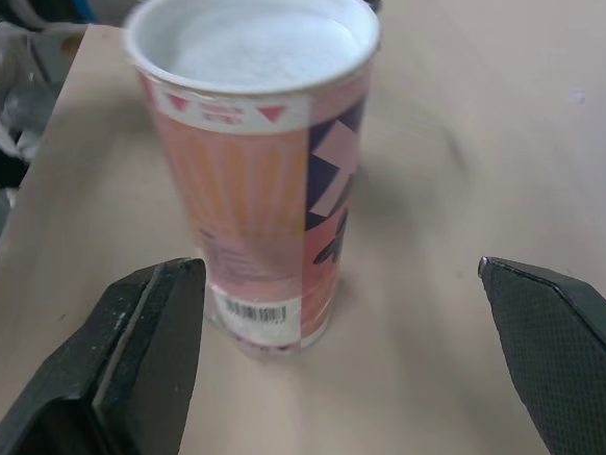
**Question:** i need the depth for the white lid seen at 255,34
**Answer:** 12.1 centimeters

**Question:** How far off is the spot at pixel 429,327 from the white lid seen at 255,34?
**Answer:** 15.9 centimeters

**Question:** Estimate, in the real 3D scene, the distance from the spot at pixel 188,28 to the spot at pixel 314,329.
**Answer:** 13.7 centimeters

**Question:** Could you estimate how far the spot at pixel 267,445 is from the camera?
**Answer:** 17.3 centimeters

